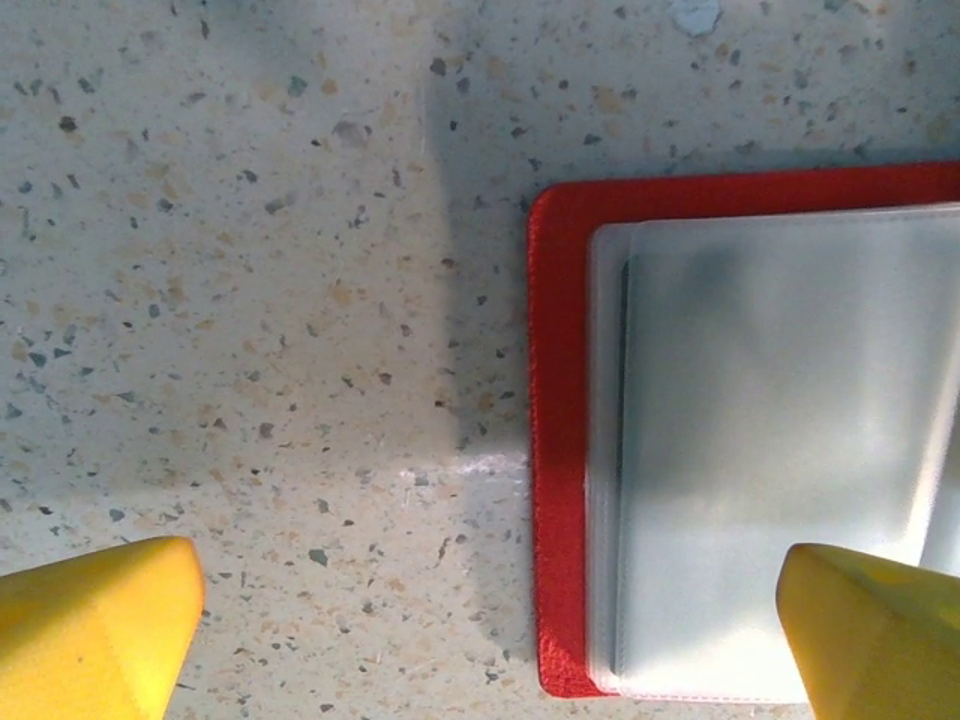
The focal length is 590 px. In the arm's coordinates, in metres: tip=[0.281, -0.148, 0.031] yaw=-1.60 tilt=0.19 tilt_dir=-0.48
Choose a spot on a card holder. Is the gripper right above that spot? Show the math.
Card holder: pixel (558, 450)
Where the gripper would land: (479, 502)
Offset right in the picture: about 0.015 m
Offset up in the picture: about 0.011 m
Picture right, in the arm's axes = (cos(yaw), sin(yaw)) = (cos(-1.60), sin(-1.60)) = (-0.029, -1.000)
Picture up, in the arm's axes = (-sin(yaw), cos(yaw)) = (1.000, -0.029)
Move = offset right * picture right + offset up * picture up = 0.015 * (-0.029, -1.000) + 0.011 * (1.000, -0.029) = (0.011, -0.015) m
Target = tip + move = (0.281, -0.148) + (0.011, -0.015) = (0.292, -0.163) m
Distance to move = sqrt(0.011^2 + (-0.015)^2) = 0.019 m
Lined up (within 0.02 m)? 0.019 < 0.02, so yes
